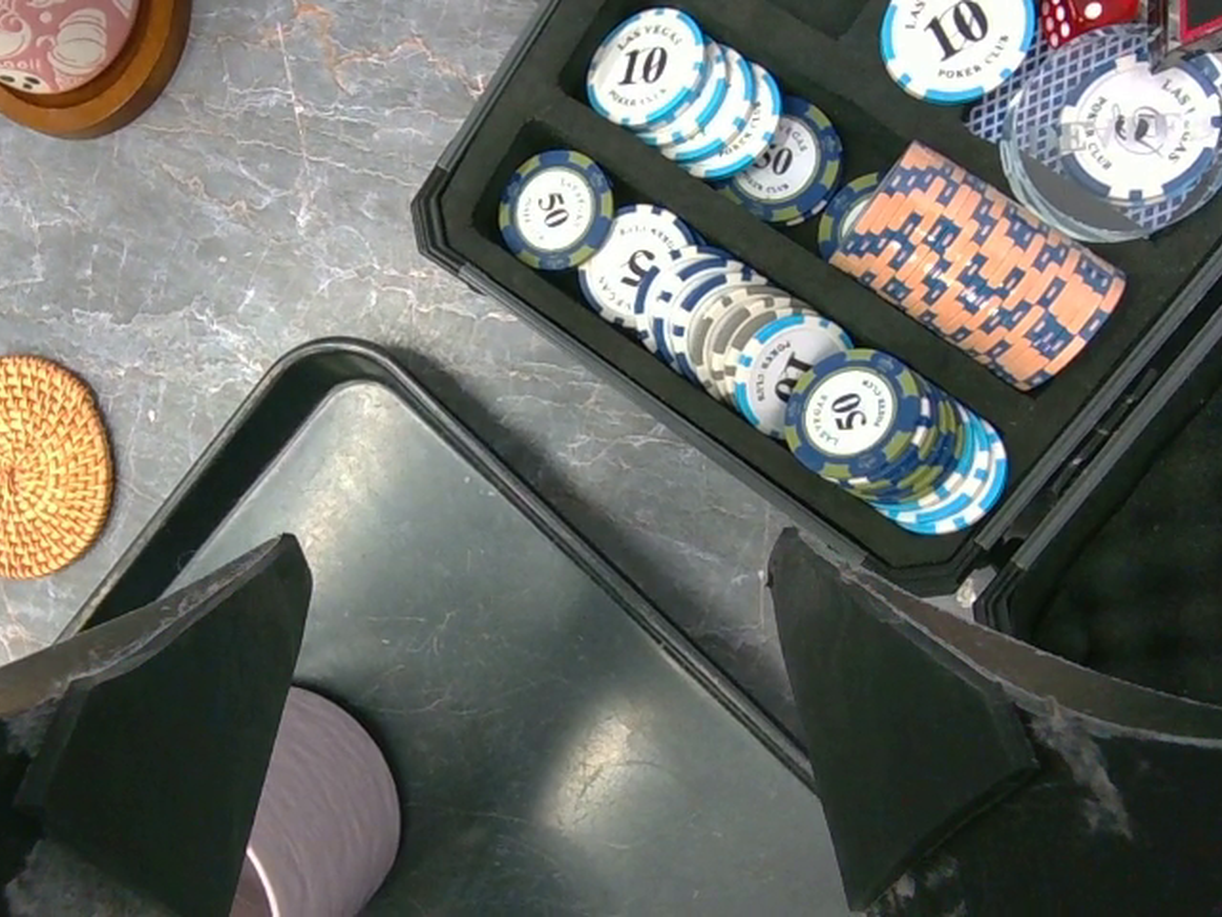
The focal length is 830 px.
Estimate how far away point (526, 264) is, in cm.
27.7
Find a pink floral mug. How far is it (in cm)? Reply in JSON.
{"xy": [35, 42], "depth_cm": 30.4}
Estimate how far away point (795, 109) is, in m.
0.256
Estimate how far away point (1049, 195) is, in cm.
22.5
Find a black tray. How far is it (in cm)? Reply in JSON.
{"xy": [602, 782], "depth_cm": 32.2}
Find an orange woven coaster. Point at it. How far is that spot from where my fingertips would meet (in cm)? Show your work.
Where the fingertips would meet: at (537, 554), depth ~ 15.0 cm
Orange woven coaster: at (18, 449), depth ~ 36.5 cm
Forward = object depth - fingertip depth = 36.5 - 15.0 = 21.5 cm
Right of the fingertips ~ -23.3 cm
Down from the fingertips ~ -2.2 cm
Straight-line distance = sqrt(forward**2 + right**2 + down**2) = sqrt(21.5**2 + (-23.3)**2 + (-2.2)**2) = 31.8 cm
